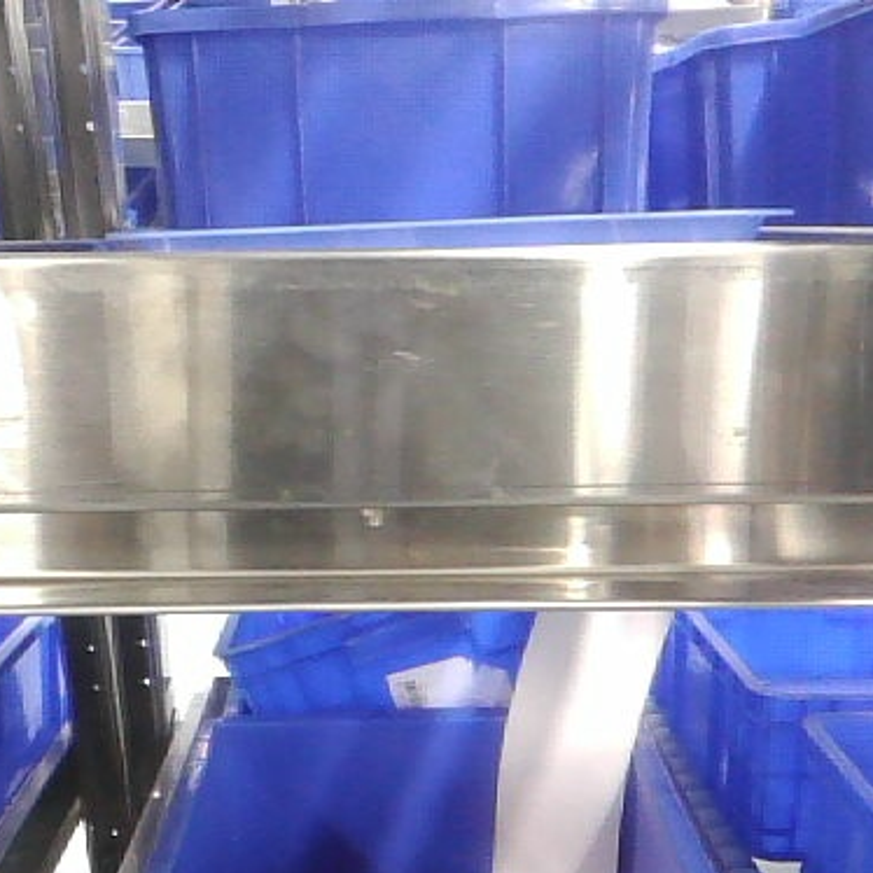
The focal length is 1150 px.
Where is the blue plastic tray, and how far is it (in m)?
(633, 222), 0.537 m
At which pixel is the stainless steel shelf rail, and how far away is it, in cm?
(344, 423), 31.2 cm
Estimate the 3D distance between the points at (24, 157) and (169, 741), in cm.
61.7
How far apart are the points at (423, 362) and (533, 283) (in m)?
0.035
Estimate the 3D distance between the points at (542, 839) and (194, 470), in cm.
67.1
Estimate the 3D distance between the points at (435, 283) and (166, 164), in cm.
55.8
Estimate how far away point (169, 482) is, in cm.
31.4
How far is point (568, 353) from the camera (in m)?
0.304
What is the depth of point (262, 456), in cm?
31.4
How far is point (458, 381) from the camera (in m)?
0.308
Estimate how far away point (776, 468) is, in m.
0.314
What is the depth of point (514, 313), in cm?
30.3
